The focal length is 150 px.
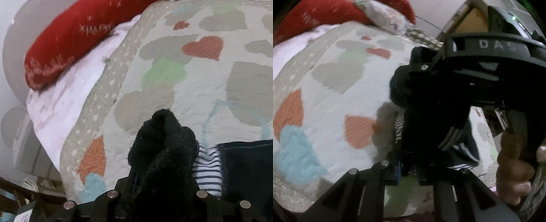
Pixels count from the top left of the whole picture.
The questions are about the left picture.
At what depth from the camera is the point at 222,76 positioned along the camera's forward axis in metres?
0.206

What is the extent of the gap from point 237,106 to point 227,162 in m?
0.090

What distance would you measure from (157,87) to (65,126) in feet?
0.936

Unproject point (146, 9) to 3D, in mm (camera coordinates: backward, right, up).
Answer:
(-485, 26, 410)

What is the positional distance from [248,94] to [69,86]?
1.905 ft

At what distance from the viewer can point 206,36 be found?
274 millimetres

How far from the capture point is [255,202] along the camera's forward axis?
9.2 centimetres

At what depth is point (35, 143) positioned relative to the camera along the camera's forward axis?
85.9 centimetres

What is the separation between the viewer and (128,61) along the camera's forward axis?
1.214 feet

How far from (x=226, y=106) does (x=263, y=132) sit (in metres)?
0.067

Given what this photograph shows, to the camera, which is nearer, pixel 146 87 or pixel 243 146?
pixel 243 146

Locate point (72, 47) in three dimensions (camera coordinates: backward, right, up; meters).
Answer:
(-0.587, -0.303, 0.298)

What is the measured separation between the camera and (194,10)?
1.146ft

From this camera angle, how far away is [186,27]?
0.328m

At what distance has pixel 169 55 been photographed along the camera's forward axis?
0.997ft

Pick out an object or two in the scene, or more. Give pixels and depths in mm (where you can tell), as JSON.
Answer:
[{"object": "pants", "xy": [259, 166], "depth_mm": 107}, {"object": "striped band", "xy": [207, 171]}, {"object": "pink sheet", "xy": [66, 92], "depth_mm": 531}, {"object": "red pillow", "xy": [81, 33], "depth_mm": 545}, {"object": "quilted bedspread", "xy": [263, 83], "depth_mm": 158}]

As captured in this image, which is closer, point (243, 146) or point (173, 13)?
point (243, 146)

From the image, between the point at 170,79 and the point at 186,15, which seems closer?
the point at 170,79
